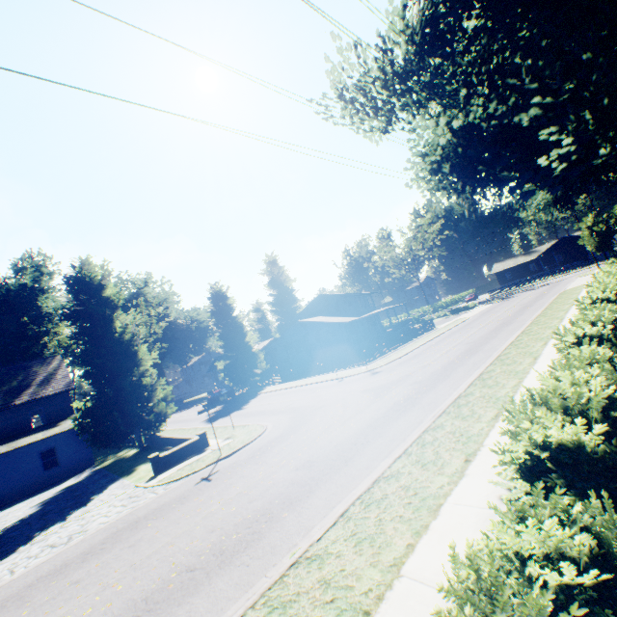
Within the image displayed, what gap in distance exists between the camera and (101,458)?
2748 cm

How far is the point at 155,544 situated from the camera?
27.2 ft

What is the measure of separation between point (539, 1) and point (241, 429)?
2068cm

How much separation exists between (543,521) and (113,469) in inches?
960

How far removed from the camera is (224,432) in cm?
1953

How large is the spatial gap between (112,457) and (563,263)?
8466 centimetres

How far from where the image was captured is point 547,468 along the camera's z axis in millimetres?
4703

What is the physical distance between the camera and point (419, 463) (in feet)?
24.7

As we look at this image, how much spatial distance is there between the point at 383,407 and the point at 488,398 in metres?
4.48

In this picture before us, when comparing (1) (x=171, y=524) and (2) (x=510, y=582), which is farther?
(1) (x=171, y=524)

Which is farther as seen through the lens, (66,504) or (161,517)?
(66,504)

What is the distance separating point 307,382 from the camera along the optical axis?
1164 inches

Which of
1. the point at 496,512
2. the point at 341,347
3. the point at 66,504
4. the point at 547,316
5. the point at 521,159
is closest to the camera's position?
the point at 496,512

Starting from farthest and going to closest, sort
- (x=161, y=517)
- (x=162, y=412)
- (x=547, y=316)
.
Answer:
(x=162, y=412), (x=547, y=316), (x=161, y=517)

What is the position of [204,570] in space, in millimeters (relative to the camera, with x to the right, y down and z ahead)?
(-2173, 5488, 6469)

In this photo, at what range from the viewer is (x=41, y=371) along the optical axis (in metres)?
31.0

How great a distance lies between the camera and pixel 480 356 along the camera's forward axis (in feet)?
54.2

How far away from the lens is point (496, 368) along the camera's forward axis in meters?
13.0

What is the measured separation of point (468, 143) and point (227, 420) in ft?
78.0

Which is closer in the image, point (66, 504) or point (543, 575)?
point (543, 575)

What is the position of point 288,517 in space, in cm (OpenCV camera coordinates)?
(-47, 499, 738)

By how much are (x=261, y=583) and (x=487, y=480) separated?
4632 millimetres

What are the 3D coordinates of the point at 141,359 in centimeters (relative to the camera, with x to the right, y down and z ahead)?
(-1324, 401, 2442)
